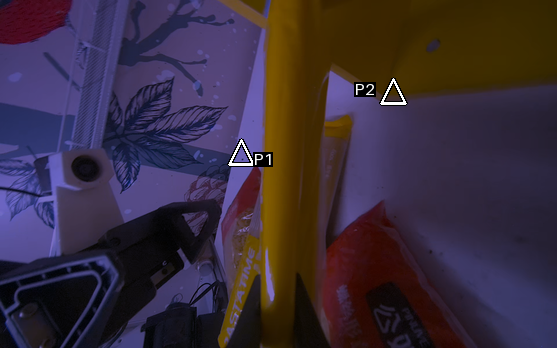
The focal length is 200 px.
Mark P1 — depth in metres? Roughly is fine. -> 0.55 m
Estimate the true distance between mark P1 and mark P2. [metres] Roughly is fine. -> 0.42 m
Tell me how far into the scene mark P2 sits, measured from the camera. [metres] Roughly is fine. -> 0.18 m
